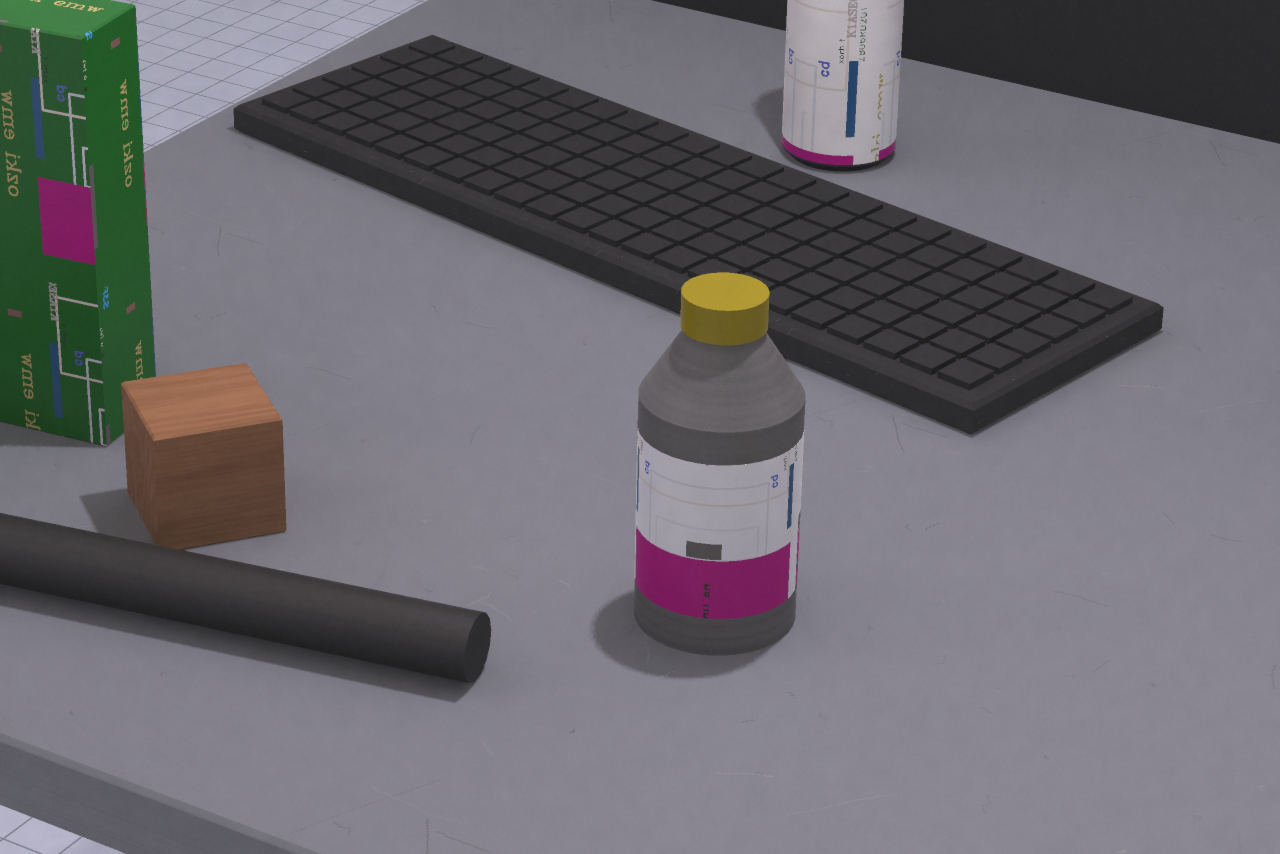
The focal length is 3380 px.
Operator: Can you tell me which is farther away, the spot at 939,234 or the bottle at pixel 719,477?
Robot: The spot at 939,234
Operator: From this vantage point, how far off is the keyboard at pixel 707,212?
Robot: ~1.47 meters
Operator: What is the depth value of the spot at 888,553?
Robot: ~1.25 meters
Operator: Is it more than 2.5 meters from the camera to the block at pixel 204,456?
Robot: No
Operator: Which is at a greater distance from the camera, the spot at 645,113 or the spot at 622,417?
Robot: The spot at 645,113
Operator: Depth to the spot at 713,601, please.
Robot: ~1.17 meters
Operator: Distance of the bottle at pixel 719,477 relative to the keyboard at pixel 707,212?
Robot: ~0.34 meters
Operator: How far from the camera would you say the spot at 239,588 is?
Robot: ~1.17 meters
